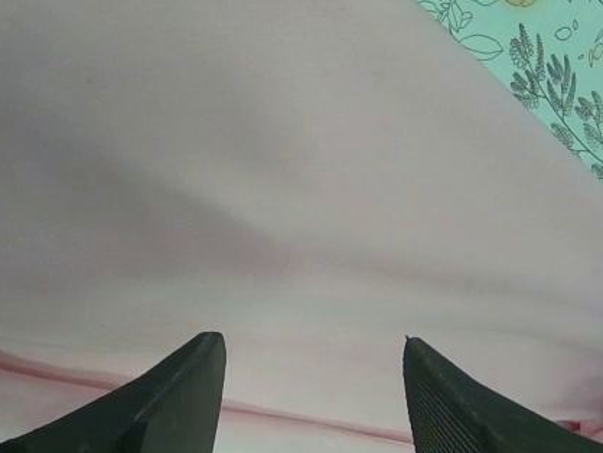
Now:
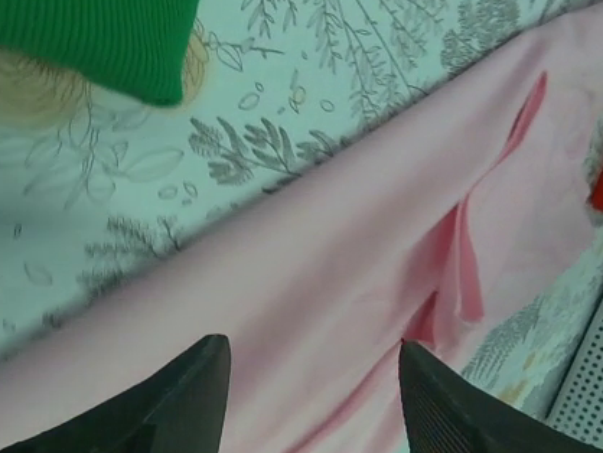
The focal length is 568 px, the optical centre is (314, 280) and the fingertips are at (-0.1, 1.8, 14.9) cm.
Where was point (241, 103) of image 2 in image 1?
[557, 31]
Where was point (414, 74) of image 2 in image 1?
out of view
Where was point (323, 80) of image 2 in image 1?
out of view
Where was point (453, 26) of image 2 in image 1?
out of view
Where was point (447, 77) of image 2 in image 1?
out of view
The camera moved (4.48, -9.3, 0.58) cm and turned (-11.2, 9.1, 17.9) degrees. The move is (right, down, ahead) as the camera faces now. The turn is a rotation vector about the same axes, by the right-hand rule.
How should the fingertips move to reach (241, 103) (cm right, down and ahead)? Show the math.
Same point in image 1: (557, 31)
Lens distortion: small
Without the rotation = (557, 31) rotated by (11.2, -9.1, -17.9) degrees = (369, -156)
Parallax in y = -156 - 103 = -259 px
Pixels from centre = -156 - 280 = -436 px
Depth = (focal length * move down - pixels from centre * move ahead) / parallax = (568 * (-9.3) - (-436) * 0.58) / (-259) = (-5282.4 - (-252.88)) / (-259) = -5029.52 / (-259) = 19.4 cm
Right of the camera = (x - centre x) * depth / focal length = (241 - 314) * 19.4 / 568 = -2.5 cm
Down from the camera = (y - centre y) * depth / focal length = (103 - 280) * 19.4 / 568 = -6.0 cm
From the fingertips = (right, down, depth) - fingertips = (-2.5, -6.0, 19.4) - (-0.1, 1.8, 14.9) = (-2.4, -7.8, 4.5) cm
Between the fingers? no
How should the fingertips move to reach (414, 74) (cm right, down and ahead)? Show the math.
Same point in image 1: out of view, so can't triangulate
Estimated depth ≈ 25.2 cm
Right of the camera = (x - centre x) * depth / focal length = (414 - 314) * 25.2 / 568 = 4.4 cm
Down from the camera = (y - centre y) * depth / focal length = (74 - 280) * 25.2 / 568 = -9.1 cm
From the fingertips = (right, down, depth) - fingertips = (4.4, -9.1, 25.2) - (-0.1, 1.8, 14.9) = (4.5, -10.9, 10.3) cm
Between the fingers? no
